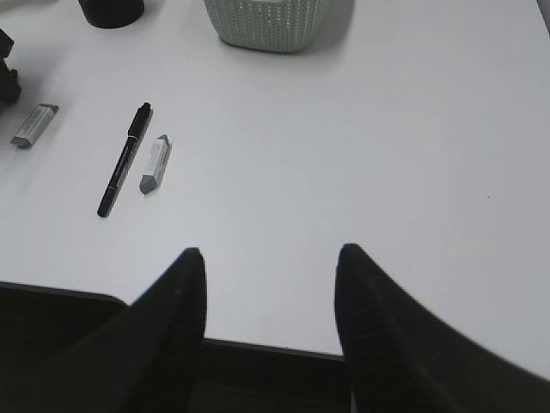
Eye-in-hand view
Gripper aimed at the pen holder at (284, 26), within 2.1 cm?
No

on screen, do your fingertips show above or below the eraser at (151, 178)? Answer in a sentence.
In the picture, the fingertips are below the eraser at (151, 178).

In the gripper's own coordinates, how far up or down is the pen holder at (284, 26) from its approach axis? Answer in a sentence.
In the gripper frame, the vertical correction needed to align with the pen holder at (284, 26) is 4.5 cm up.

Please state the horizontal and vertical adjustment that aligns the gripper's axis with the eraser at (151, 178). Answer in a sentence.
To center the eraser at (151, 178) on the tool axis, the gripper moves 10.7 cm left and 7.8 cm down.

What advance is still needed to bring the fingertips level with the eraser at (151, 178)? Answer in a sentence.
Along the gripper's pointing direction, the eraser at (151, 178) lies ahead of the fingertips by 26.4 cm.

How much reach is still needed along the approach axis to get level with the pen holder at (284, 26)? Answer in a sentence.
Only counting the approach direction, the pen holder at (284, 26) is forward of the fingertip plane by 40.2 cm.

